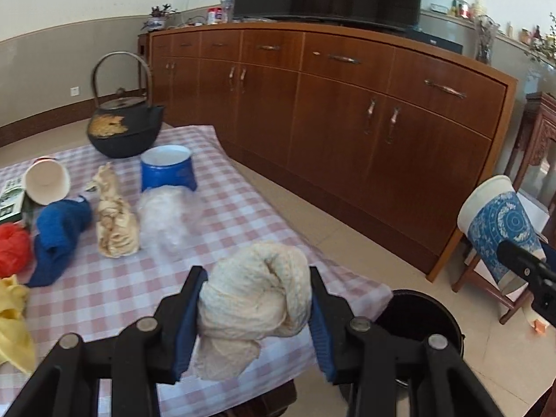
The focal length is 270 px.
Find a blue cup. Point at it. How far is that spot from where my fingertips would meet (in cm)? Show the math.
Where the fingertips would meet: pixel (251, 275), depth ≈ 13.1 cm
Blue cup: pixel (165, 164), depth ≈ 32.0 cm
Forward = object depth − fingertip depth = 32.0 − 13.1 = 18.9 cm
Right of the fingertips ≈ -10.7 cm
Down from the fingertips ≈ -8.5 cm
Distance = √(forward² + right² + down²) = √(18.9² + (-10.7)² + (-8.5)²) = 23.3 cm
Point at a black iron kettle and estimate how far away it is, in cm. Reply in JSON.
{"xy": [123, 126], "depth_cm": 39.6}
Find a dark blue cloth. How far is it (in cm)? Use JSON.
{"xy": [62, 219], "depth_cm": 22.2}
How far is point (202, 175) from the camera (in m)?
0.405
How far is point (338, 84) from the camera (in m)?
0.880
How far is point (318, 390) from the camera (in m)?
0.524
